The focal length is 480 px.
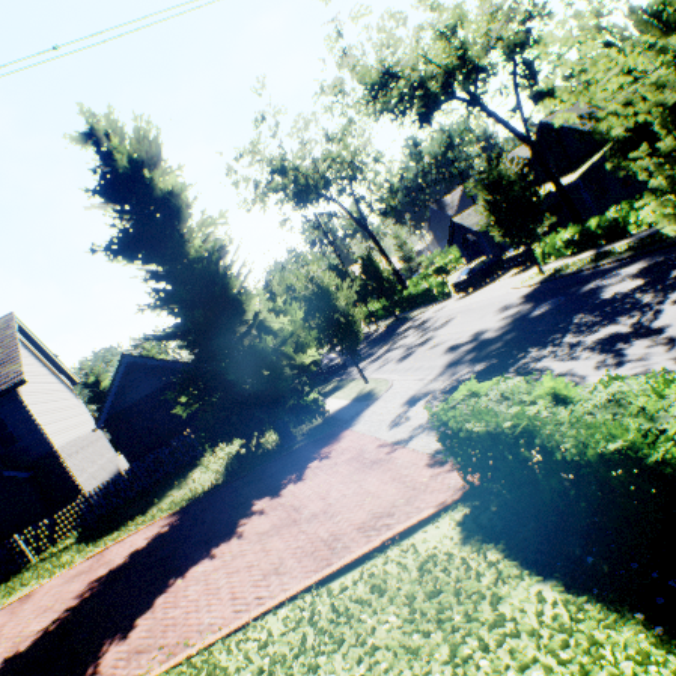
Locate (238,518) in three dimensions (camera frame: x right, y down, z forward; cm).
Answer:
(-273, 496, 1265)

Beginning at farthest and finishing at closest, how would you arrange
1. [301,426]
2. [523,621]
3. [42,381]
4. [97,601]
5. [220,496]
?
[42,381] > [301,426] > [220,496] > [97,601] > [523,621]

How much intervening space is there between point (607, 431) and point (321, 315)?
675 inches

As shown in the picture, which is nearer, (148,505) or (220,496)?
(220,496)

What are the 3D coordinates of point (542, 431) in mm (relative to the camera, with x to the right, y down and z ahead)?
(2494, 1168, 5995)

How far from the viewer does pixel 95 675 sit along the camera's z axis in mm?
7562

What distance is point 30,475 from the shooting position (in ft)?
66.8

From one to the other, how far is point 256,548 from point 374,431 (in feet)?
21.0

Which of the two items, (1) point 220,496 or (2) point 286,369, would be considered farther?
(2) point 286,369

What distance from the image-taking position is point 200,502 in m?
16.1

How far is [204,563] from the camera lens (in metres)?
10.5

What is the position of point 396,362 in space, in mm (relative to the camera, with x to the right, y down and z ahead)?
(2947, 1328, 24965)

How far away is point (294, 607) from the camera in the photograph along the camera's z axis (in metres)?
7.14

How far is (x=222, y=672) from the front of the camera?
6.20 metres

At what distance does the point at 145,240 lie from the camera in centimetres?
1705

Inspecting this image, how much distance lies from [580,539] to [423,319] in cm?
2837

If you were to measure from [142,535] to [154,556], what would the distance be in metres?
3.12

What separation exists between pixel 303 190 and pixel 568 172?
937 inches

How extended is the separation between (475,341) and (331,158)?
97.8 ft

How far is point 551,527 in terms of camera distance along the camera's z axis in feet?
21.8

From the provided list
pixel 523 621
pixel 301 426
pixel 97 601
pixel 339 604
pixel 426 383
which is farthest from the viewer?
pixel 301 426

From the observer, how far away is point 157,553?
41.3 ft

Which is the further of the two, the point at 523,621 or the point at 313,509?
the point at 313,509
